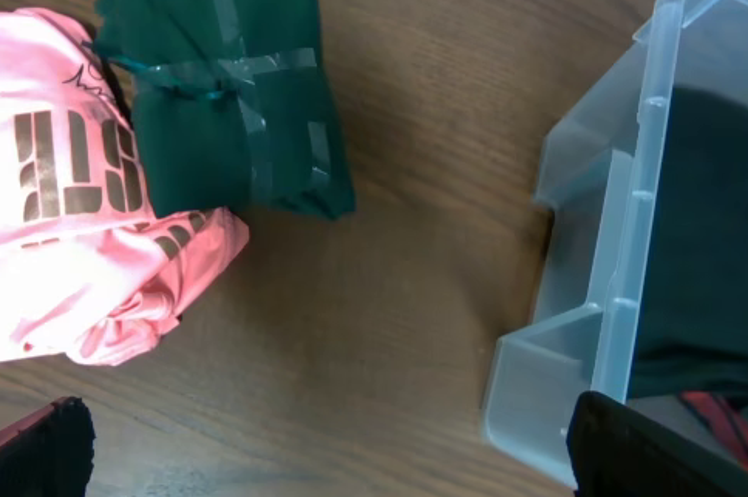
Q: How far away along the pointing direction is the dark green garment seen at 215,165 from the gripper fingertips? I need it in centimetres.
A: 19.8 centimetres
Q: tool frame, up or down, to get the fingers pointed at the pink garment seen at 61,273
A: Down
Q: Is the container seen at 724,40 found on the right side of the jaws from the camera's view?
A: Yes
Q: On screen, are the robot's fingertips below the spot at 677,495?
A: No
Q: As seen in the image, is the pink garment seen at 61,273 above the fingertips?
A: Yes
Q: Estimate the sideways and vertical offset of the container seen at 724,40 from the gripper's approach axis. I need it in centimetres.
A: 22.3 centimetres right, then 5.2 centimetres up
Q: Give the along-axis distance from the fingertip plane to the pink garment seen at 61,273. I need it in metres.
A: 0.157 metres
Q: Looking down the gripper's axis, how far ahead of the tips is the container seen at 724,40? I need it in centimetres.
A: 22.6 centimetres
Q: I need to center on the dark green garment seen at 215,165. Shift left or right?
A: Left
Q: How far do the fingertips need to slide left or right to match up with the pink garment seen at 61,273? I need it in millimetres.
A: 136 millimetres left
